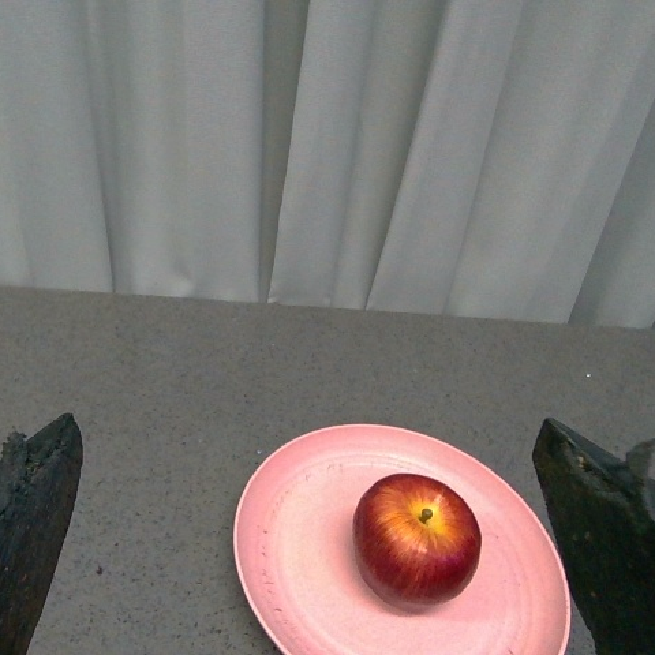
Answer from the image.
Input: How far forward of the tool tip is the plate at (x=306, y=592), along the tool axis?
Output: About 5.9 inches.
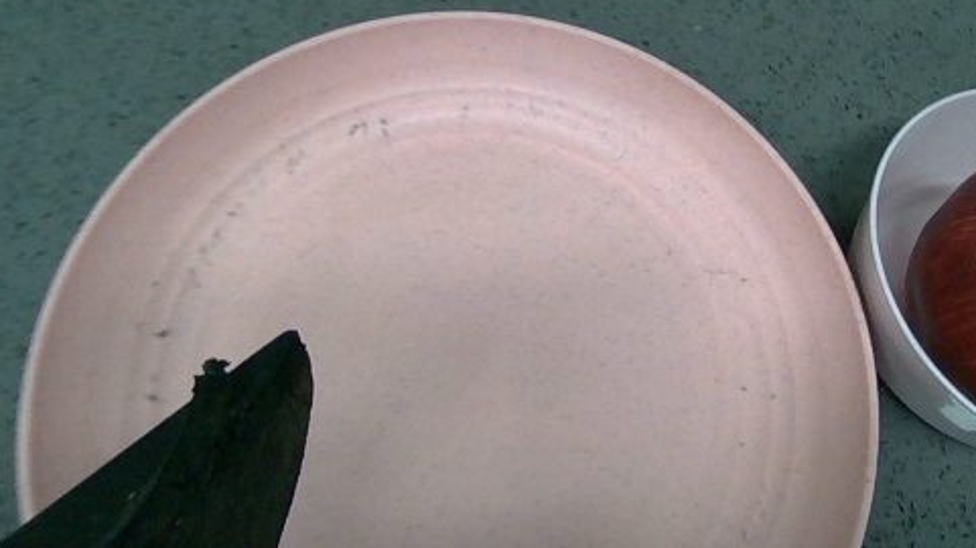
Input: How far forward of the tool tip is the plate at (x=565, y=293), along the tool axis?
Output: About 5.0 inches.
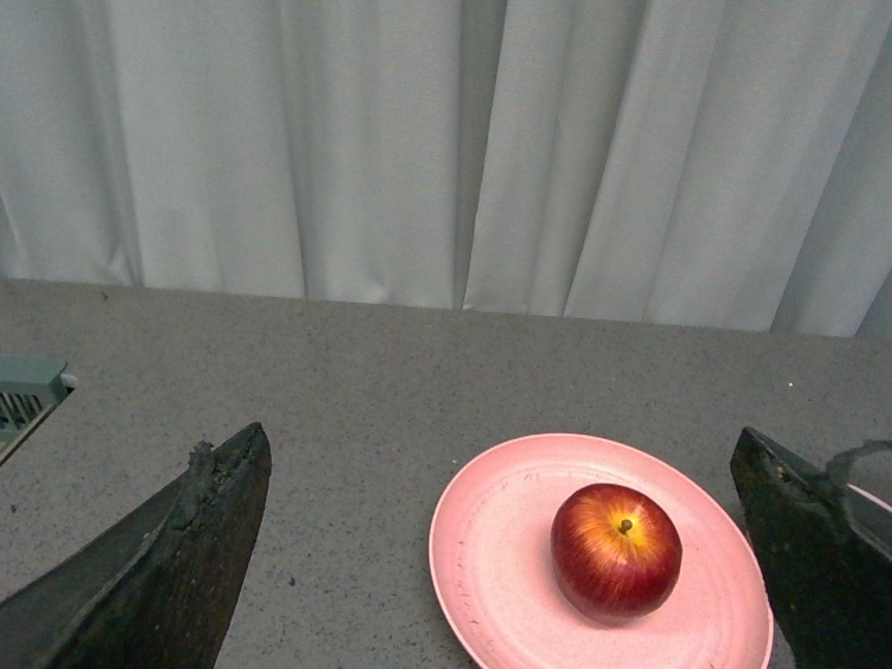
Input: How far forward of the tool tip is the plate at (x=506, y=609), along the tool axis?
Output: About 5.9 inches.
